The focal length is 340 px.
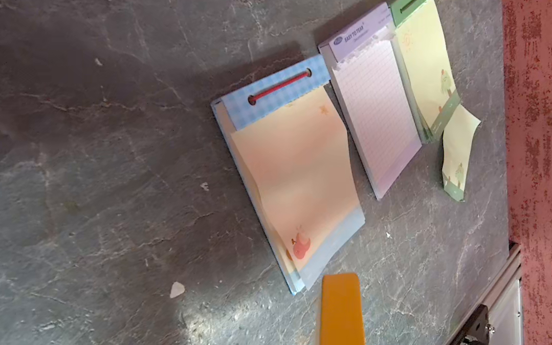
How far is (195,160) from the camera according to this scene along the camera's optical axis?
0.224 metres

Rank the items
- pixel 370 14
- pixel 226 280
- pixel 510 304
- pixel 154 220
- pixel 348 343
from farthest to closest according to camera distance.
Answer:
pixel 510 304 > pixel 370 14 > pixel 226 280 > pixel 154 220 > pixel 348 343

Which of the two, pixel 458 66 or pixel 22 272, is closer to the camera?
pixel 22 272

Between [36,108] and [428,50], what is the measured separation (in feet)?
1.122

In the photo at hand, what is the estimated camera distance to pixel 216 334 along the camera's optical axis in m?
0.232

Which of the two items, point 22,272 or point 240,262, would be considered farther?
point 240,262

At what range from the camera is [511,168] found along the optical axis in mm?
617

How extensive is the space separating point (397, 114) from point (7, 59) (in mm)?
289

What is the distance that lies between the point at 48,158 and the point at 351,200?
204 millimetres

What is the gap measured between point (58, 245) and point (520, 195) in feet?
2.390

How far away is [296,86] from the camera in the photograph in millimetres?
244

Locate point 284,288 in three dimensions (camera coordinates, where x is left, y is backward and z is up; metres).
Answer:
(-0.008, -0.266, -0.084)

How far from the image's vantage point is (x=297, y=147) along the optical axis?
9.81 inches

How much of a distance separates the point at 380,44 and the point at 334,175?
0.135 meters

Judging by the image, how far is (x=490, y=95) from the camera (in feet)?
1.664

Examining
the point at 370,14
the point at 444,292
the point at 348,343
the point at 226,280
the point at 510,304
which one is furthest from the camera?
the point at 510,304

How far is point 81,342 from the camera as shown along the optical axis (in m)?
0.189

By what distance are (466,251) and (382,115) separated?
0.927ft

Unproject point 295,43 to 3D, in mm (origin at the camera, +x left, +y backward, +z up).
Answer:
(-17, -269, 91)

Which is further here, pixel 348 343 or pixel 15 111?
pixel 15 111

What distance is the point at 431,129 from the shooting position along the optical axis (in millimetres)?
355

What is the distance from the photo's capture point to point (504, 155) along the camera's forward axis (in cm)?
56.0

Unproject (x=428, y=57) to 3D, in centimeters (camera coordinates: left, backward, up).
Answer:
(-16.9, -36.1, 11.9)
